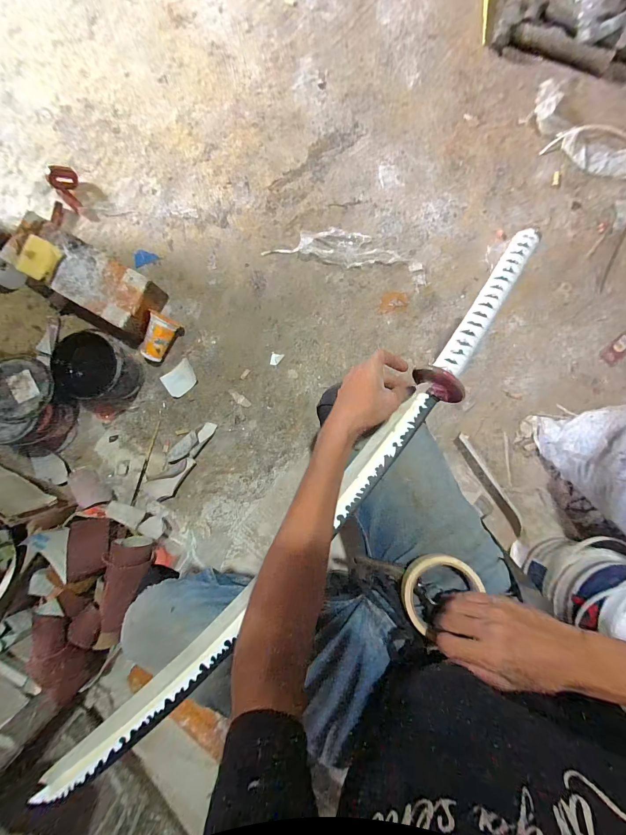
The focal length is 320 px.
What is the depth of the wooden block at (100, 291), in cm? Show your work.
Opposite edges: (25, 229), (165, 306)
Actual size ≈ 33.9 cm
Apparent size = √((165 - 25)² + (306 - 229)²) = 160 px
Depth = focal length · actual size / apparent size = 320 · 33.9 / 160 = 67.8 cm
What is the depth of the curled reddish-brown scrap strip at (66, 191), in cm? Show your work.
Opposite edges: (48, 167), (82, 207)
Actual size ≈ 11.9 cm
Apparent size = √((82 - 48)² + (207 - 167)²) = 52 px
Depth = focal length · actual size / apparent size = 320 · 11.9 / 52 = 73.2 cm
